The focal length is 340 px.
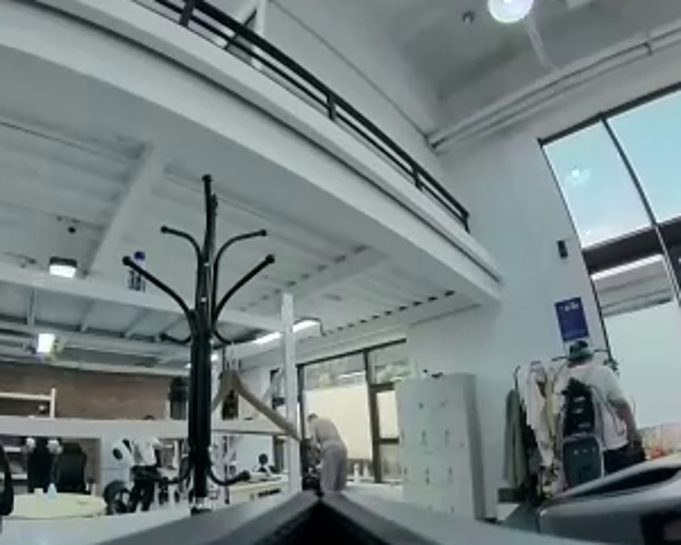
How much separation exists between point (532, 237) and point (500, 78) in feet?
7.303

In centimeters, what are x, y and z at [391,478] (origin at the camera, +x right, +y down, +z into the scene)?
(78.1, 293.1, 437.0)

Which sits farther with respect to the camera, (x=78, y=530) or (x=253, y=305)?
(x=253, y=305)

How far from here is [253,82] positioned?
152.1 cm

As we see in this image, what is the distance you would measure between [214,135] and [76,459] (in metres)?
4.551

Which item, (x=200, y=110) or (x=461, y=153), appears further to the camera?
(x=461, y=153)

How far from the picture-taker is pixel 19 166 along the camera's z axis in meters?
1.525

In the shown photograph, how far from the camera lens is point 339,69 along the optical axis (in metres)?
3.412

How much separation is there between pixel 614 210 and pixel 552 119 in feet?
4.582

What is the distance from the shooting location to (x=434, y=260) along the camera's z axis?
274.4 cm

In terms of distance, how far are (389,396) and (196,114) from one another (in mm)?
4443

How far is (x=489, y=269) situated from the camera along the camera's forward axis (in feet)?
11.949

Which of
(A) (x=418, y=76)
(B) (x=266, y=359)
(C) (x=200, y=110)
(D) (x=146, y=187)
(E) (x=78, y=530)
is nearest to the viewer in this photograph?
(E) (x=78, y=530)

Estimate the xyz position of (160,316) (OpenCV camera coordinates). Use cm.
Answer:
(-69.3, 15.9, 120.2)

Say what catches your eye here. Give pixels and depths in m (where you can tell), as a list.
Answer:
- hanger (244,400)
- coat rack (205,350): 0.708 m

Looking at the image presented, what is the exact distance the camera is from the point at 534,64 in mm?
3935

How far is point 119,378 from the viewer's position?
162.00 inches

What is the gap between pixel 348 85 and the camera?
343.1 cm
